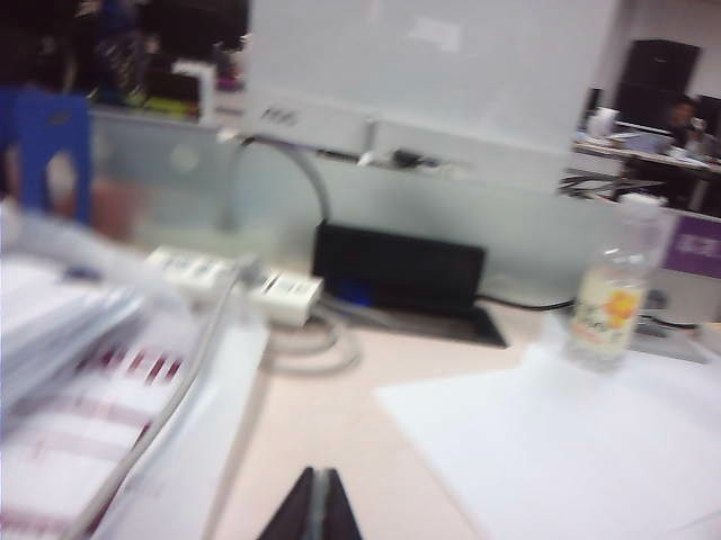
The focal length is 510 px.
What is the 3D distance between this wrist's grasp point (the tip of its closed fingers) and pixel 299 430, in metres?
0.330

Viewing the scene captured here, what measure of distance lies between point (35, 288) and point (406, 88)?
1.982ft

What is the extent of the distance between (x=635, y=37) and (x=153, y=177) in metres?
7.036

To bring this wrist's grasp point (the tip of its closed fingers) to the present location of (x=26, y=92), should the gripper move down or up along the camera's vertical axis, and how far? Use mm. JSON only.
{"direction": "up", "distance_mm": 213}

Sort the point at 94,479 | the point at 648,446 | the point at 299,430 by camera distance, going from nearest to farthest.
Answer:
the point at 94,479 → the point at 299,430 → the point at 648,446

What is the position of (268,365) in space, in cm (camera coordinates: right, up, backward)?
(-9.6, -8.9, -48.4)

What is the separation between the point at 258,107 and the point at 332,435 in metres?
0.634

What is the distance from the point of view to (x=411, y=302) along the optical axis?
2.225 ft

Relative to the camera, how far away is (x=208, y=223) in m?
0.691

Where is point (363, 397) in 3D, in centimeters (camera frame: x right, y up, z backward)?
(-0.6, -11.5, -46.4)

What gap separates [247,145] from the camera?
65.1cm

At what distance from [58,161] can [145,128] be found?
11.0cm

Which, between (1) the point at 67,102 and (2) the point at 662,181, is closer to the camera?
(1) the point at 67,102

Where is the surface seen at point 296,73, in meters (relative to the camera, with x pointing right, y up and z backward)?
(-0.119, 0.322, -0.833)

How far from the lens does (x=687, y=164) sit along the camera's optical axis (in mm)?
4266

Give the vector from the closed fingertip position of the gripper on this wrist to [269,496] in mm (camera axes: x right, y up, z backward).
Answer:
(-58, -112, -247)

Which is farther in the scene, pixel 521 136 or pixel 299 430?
pixel 521 136

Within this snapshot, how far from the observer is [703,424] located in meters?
0.523

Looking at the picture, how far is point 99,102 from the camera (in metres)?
0.771

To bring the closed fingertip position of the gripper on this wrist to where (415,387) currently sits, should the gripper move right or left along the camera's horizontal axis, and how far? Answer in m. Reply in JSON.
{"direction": "right", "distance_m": 0.053}

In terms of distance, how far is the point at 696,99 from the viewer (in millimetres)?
4827

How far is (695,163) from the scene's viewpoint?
4292mm

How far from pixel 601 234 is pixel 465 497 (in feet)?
1.601

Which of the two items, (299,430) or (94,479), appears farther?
(299,430)

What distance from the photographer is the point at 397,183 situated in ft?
2.219

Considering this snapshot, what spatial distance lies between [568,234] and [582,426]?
1.052ft

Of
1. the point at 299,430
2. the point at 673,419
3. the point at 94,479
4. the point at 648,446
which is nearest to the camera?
the point at 94,479
